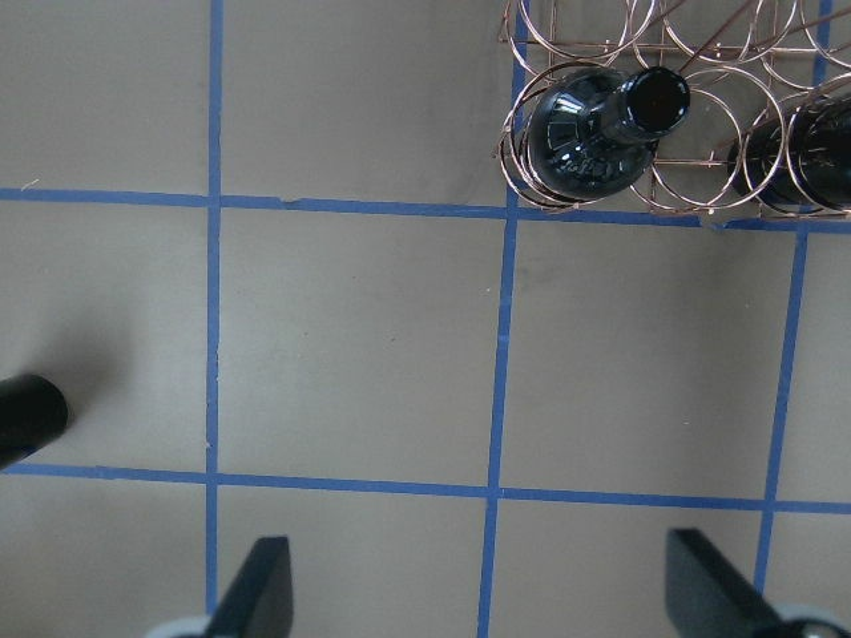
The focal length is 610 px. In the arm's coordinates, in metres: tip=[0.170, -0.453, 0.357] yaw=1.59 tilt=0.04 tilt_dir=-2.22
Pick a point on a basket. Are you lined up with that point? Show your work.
Basket: pixel (512, 145)
Where the gripper would land: (456, 357)
Gap right in the picture ≈ 0.036 m
Gap up in the picture ≈ 0.149 m
Picture right, in the arm's axes = (cos(yaw), sin(yaw)) = (cos(1.59), sin(1.59)) = (-0.019, 1.000)
Picture up, in the arm's axes = (-sin(yaw), cos(yaw)) = (-1.000, -0.019)
Move = gap right * picture right + gap up * picture up = 0.036 * (-0.019, 1.000) + 0.149 * (-1.000, -0.019) = (-0.150, 0.033) m
New position = tip + move = (0.170, -0.453) + (-0.150, 0.033) = (0.020, -0.420) m
Length of the move = sqrt((-0.150)^2 + 0.033^2) = 0.154 m
Lined up (within 0.02 m)? 0.154 >= 0.02, so no
